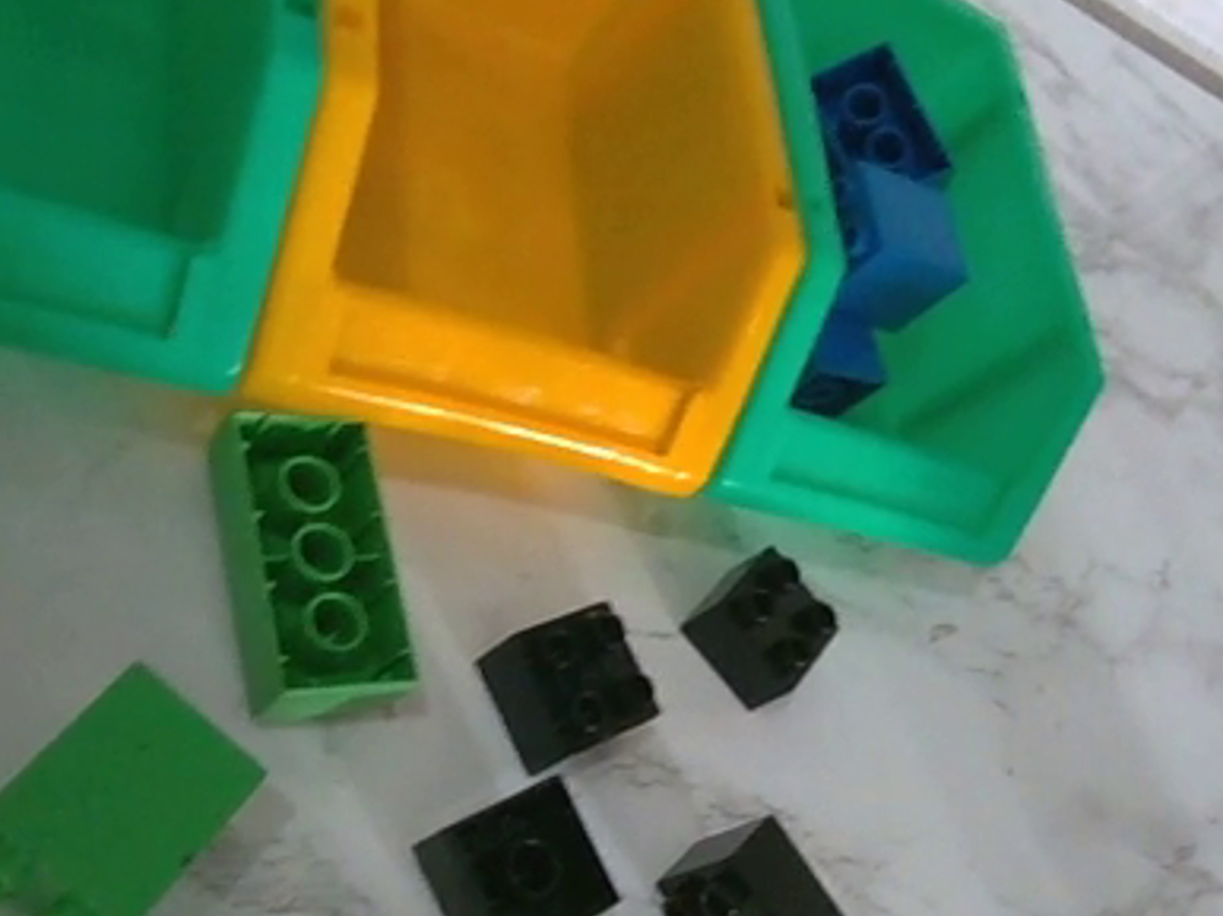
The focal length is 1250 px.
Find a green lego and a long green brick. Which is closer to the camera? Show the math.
Green lego: pixel (93, 832), depth ≈ 20.9 cm
Long green brick: pixel (324, 641), depth ≈ 25.8 cm
Depths: 20.9 < 25.8
Closer: green lego
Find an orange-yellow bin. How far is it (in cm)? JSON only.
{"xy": [556, 274], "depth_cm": 36.1}
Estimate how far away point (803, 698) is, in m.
0.363
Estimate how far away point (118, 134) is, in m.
0.295
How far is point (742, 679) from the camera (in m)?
0.342
